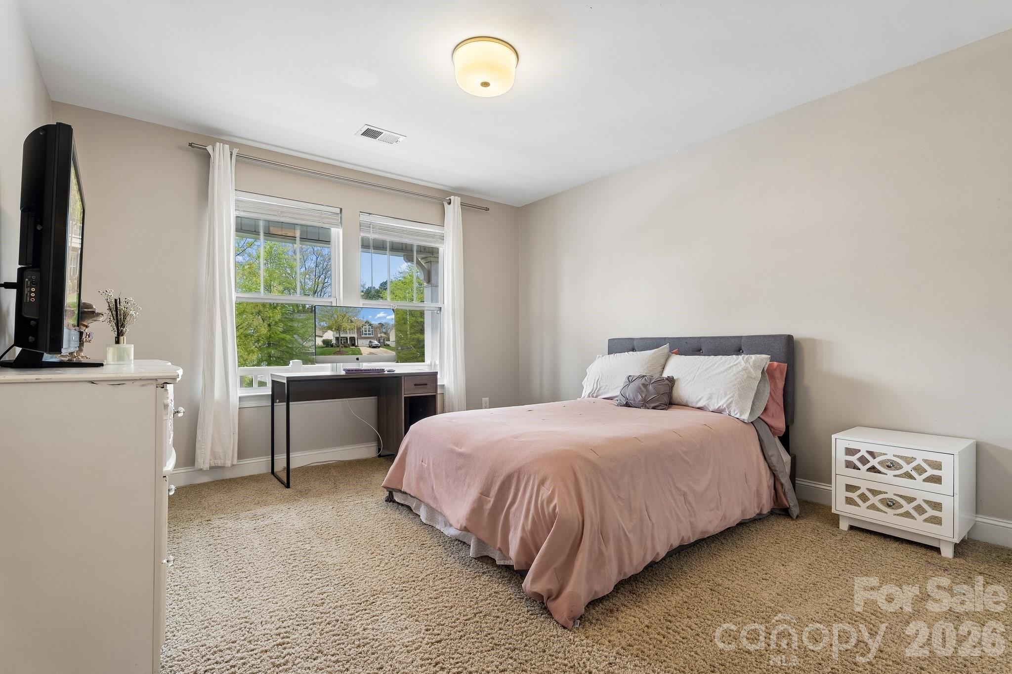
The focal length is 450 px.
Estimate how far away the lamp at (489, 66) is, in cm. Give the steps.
Edge pixels: (451, 60), (518, 60)
Physical size: about 34.5 cm
Apparent size = 518 - 451 = 67 px
Distance = focal length * physical size / apparent size = 450 * 34.5 / 67 = 231.7 cm
